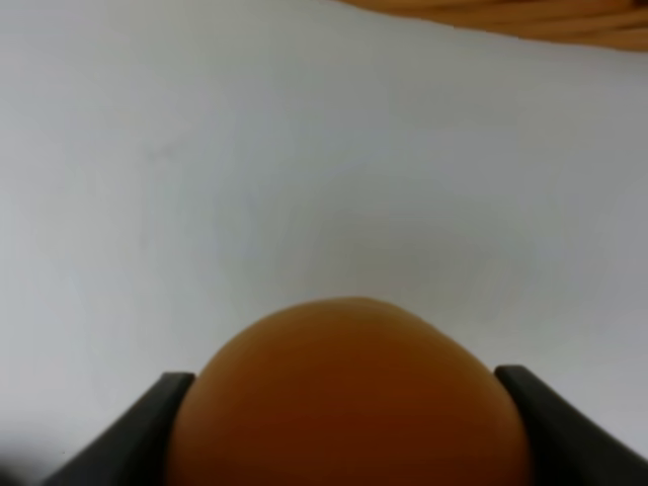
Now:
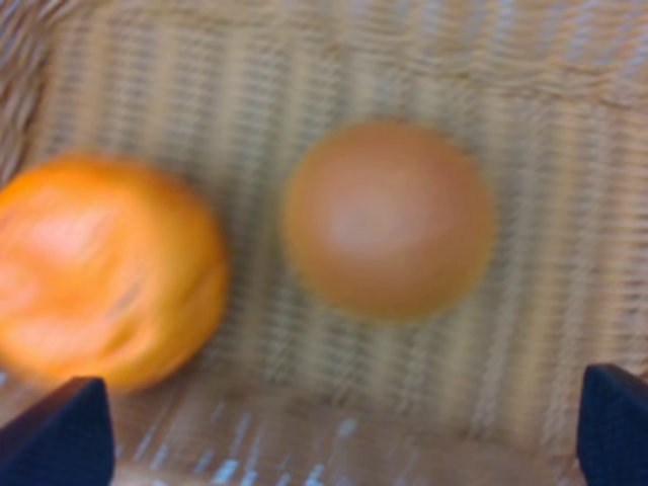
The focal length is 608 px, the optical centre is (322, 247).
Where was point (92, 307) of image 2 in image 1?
out of view
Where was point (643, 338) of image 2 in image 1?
out of view
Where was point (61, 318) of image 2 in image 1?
out of view
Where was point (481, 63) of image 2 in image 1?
out of view
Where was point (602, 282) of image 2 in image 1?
out of view
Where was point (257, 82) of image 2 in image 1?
out of view
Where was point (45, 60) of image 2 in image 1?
out of view
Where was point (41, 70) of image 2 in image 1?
out of view
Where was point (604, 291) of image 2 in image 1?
out of view
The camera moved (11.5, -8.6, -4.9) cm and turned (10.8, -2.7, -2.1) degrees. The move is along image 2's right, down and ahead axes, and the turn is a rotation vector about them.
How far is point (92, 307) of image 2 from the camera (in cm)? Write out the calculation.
In image 1: out of view, so can't triangulate
Estimated depth ~ 16.0 cm
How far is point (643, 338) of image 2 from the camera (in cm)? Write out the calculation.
In image 1: out of view, so can't triangulate
Estimated depth ~ 21.5 cm
